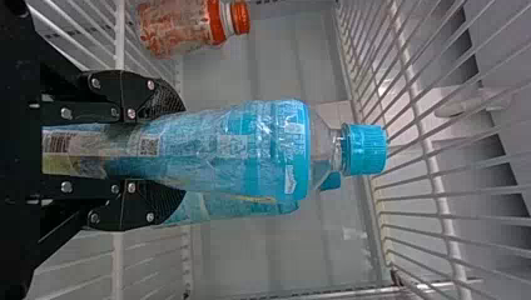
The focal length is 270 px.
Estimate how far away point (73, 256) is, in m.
0.407
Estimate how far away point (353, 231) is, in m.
0.403
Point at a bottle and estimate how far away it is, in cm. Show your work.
Position in the image: (182, 25)
Edge pixels: (138, 29), (249, 29)
Size in pixels = 249 - 138 = 111 px
True size ≈ 12.7 cm
Distance = focal length × true size / size in pixels = 270 × 12.7 / 111 = 30.9 cm
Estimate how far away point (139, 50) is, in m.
0.328
